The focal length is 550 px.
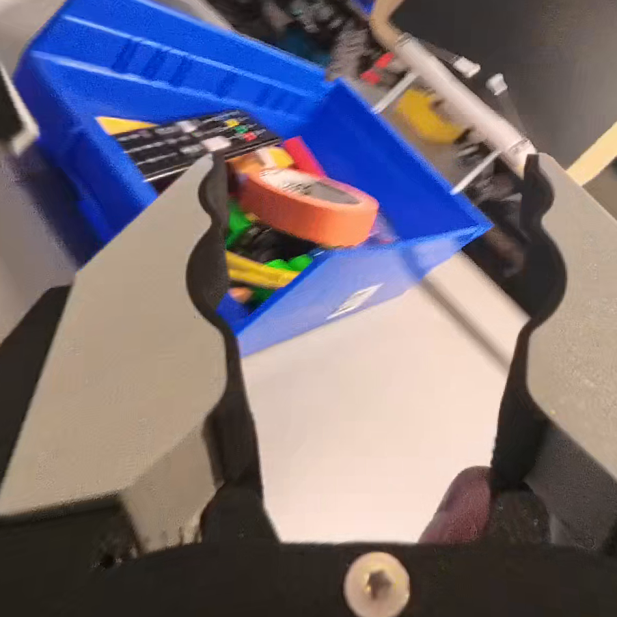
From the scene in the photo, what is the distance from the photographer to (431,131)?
204.9 cm

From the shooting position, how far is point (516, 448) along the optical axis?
0.076m

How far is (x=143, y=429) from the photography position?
7.5 cm

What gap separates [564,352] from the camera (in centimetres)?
7.8

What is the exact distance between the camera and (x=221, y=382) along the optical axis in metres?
0.079

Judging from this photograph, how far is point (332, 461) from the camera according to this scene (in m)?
0.316

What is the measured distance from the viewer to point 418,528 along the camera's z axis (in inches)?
12.65

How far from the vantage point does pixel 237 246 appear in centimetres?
36.0

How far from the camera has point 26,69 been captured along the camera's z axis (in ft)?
0.992
